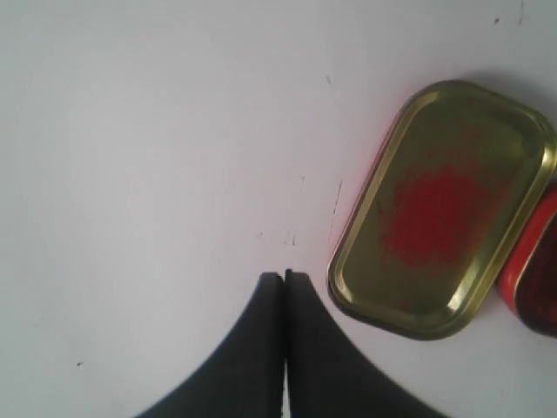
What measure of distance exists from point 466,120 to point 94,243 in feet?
0.748

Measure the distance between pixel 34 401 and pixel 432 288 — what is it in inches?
10.65

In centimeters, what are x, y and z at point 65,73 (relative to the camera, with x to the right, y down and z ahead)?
(-11.4, -6.3, 23.4)

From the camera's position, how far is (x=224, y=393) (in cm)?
6.5

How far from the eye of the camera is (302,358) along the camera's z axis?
0.250ft

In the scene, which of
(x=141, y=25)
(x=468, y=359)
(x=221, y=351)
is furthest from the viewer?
(x=468, y=359)

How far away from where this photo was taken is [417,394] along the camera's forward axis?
29.6cm

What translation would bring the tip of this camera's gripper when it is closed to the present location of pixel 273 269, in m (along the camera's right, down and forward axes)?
(-0.004, 0.018, 0.149)

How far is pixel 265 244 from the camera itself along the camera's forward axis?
0.869ft

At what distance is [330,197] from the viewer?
10.19 inches

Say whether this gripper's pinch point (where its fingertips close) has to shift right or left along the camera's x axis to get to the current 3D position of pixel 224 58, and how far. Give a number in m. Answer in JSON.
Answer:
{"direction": "left", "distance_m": 0.030}

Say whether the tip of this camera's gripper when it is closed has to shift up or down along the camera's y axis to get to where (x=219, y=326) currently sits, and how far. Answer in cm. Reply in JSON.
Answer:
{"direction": "down", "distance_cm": 5.7}

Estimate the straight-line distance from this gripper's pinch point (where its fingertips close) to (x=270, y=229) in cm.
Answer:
14.3

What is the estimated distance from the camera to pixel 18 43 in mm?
229

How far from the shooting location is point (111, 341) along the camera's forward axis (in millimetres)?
278

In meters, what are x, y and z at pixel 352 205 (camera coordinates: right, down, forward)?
(0.046, 0.009, 0.260)

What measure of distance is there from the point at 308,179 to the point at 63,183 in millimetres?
142

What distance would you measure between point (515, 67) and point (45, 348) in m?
0.332

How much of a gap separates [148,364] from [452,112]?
24.4 centimetres

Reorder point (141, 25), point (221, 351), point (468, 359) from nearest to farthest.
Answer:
point (221, 351) < point (141, 25) < point (468, 359)

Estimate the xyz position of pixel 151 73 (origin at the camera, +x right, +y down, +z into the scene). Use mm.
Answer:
(-68, -64, 236)

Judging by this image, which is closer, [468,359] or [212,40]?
[212,40]

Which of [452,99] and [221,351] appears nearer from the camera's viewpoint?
[221,351]

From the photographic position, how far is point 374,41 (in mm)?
237

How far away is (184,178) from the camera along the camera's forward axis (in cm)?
25.2

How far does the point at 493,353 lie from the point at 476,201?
0.113m

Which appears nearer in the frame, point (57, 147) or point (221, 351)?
point (221, 351)
